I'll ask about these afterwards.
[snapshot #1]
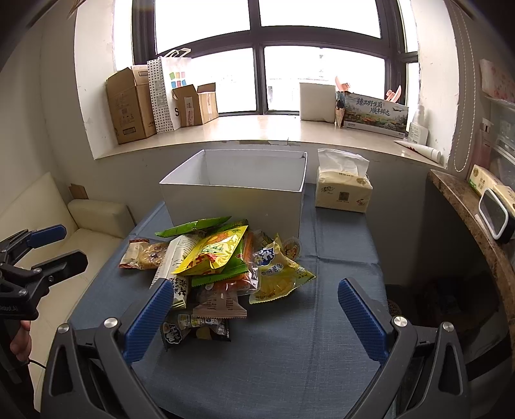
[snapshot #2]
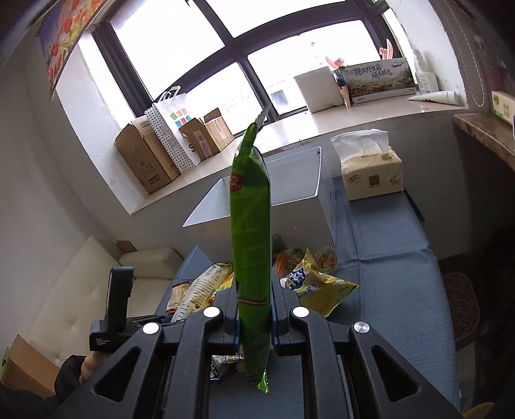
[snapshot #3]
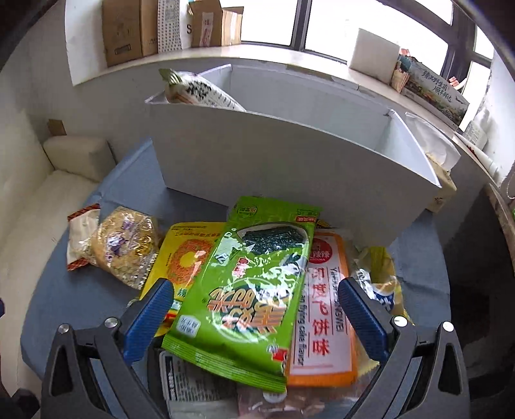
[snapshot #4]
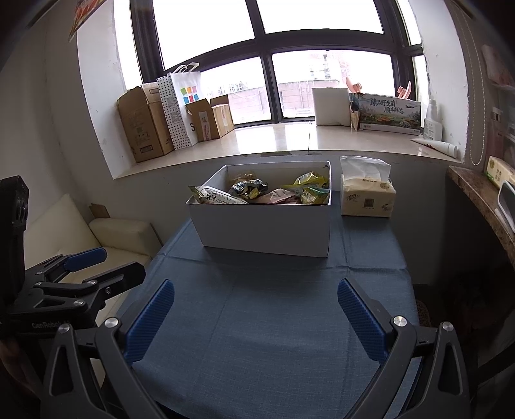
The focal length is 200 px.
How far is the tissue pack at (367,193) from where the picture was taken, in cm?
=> 40.0cm.
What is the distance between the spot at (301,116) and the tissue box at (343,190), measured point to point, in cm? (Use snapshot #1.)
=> 54.0cm.
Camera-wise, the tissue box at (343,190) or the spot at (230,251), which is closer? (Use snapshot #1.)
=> The spot at (230,251).
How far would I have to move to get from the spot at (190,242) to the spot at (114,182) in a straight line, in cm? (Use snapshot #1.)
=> 76.0cm.
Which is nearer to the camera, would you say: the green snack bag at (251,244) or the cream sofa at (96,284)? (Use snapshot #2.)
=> The green snack bag.
